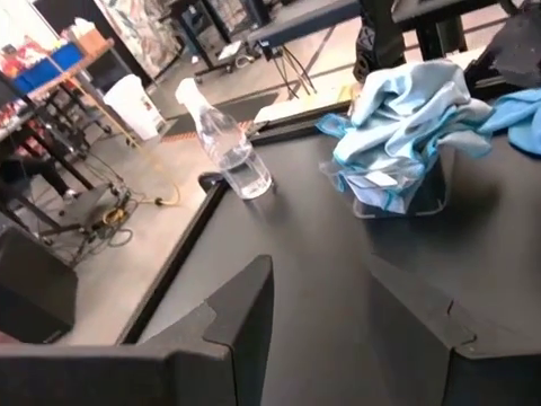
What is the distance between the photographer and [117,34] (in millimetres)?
5165

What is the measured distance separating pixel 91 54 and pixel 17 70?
71.8cm

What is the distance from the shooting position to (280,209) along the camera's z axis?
68.4cm

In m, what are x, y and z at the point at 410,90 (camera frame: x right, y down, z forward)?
(0.177, -0.141, 0.453)

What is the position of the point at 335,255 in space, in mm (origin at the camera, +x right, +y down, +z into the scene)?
(97, 78, 539)

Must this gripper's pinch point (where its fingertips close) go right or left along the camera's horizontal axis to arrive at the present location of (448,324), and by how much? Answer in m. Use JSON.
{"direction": "right", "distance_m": 0.018}

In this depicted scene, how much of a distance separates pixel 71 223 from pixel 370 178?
11.088 feet

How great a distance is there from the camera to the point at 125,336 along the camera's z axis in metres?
0.624

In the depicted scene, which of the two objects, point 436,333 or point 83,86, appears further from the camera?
point 83,86

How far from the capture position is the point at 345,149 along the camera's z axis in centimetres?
51.2

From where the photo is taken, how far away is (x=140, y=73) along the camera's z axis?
5311 millimetres

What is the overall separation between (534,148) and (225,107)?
355.6cm

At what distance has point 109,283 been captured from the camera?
2.497 metres

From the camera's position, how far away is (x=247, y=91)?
12.558 feet

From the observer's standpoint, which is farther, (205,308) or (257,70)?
(257,70)

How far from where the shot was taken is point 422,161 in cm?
44.9

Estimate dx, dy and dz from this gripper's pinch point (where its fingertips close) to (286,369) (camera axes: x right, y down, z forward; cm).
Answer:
(0.6, 18.5, 33.9)

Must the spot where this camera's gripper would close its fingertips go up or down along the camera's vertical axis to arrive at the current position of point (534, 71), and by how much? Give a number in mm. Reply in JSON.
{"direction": "up", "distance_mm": 146}

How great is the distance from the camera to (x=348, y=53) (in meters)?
3.164

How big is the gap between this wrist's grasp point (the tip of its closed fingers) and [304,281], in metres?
0.436

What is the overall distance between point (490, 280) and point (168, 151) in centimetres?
360.4

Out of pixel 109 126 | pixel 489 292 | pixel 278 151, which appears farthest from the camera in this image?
pixel 109 126

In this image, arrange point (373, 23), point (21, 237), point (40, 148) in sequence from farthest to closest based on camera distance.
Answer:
point (40, 148)
point (21, 237)
point (373, 23)

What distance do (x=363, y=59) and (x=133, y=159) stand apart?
12.349 ft

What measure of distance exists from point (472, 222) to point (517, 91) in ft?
0.761

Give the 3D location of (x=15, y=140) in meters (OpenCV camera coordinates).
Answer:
(-2.043, -0.501, 2.980)

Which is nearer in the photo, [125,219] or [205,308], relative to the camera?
[205,308]
